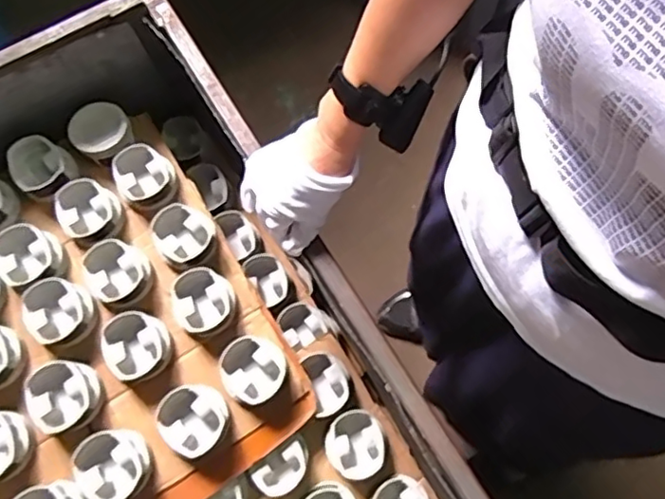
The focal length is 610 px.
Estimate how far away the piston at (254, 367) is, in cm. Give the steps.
Endpoints: (254, 335), (254, 407)
True size ≈ 8.7 cm
Size in the image = 407 − 335 = 72 px
Distance from the camera = focal length × true size ÷ size in the image = 610 × 8.7 ÷ 72 = 73.7 cm
